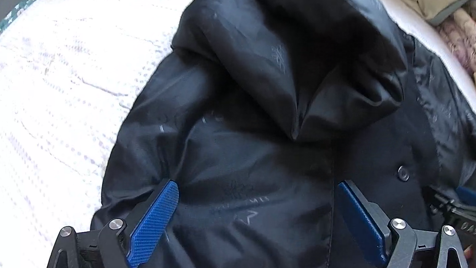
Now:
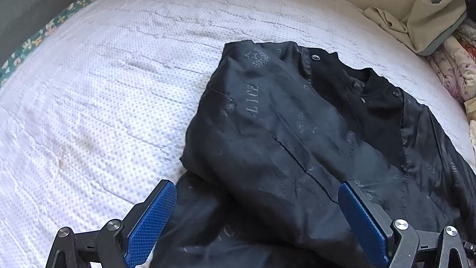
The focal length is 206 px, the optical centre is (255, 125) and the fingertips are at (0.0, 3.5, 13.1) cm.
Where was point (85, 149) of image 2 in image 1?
[73, 52]
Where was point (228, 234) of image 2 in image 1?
[216, 118]
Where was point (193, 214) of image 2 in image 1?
[175, 86]
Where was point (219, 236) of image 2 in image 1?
[203, 118]
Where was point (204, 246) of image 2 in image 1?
[185, 128]
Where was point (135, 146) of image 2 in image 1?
[128, 43]
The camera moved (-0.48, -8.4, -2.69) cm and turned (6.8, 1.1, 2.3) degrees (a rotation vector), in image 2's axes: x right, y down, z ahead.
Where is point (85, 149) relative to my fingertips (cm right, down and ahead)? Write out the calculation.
In image 1: (73, 52)
Lens distortion: too large to triangulate
Depth by eye ≈ 18.5 cm
Right of the camera ≈ -20.8 cm
Down from the camera ≈ 2.9 cm
Offset = (right, down, depth) − fingertips = (-20.8, 2.9, 18.5) − (0.0, 3.5, 13.1) = (-20.8, -0.6, 5.4) cm
Between the fingers? no
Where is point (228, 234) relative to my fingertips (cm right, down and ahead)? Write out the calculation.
In image 1: (216, 118)
Lens distortion: too large to triangulate
Depth by eye ≈ 15.3 cm
Right of the camera ≈ -2.3 cm
Down from the camera ≈ 9.0 cm
Offset = (right, down, depth) − fingertips = (-2.3, 9.0, 15.3) − (0.0, 3.5, 13.1) = (-2.3, 5.5, 2.2) cm
Between the fingers? no
